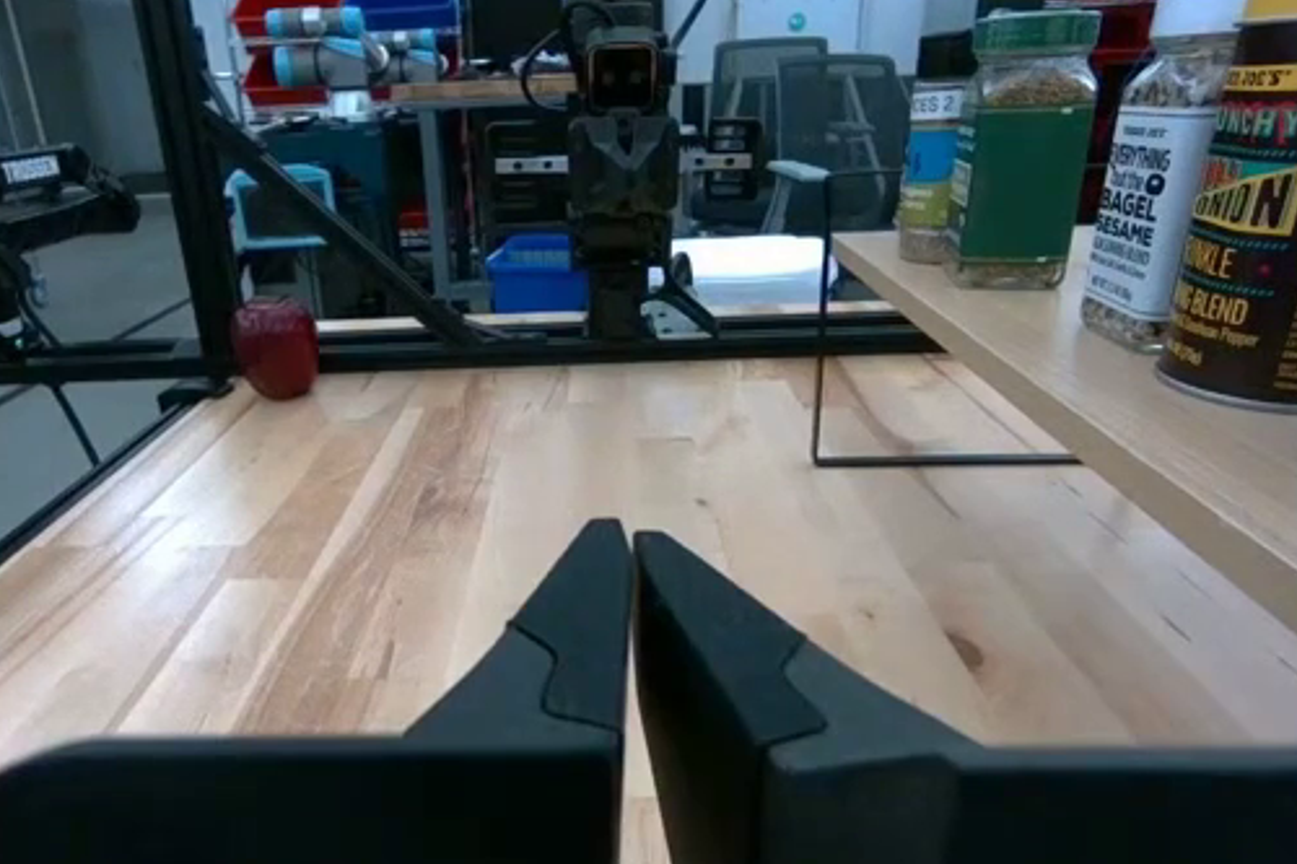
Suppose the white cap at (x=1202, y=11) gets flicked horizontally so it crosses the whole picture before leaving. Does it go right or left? left
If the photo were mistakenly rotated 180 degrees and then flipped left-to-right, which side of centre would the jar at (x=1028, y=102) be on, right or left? right
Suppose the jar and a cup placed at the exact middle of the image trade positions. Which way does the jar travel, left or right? left
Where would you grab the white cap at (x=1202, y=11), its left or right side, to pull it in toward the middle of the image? left
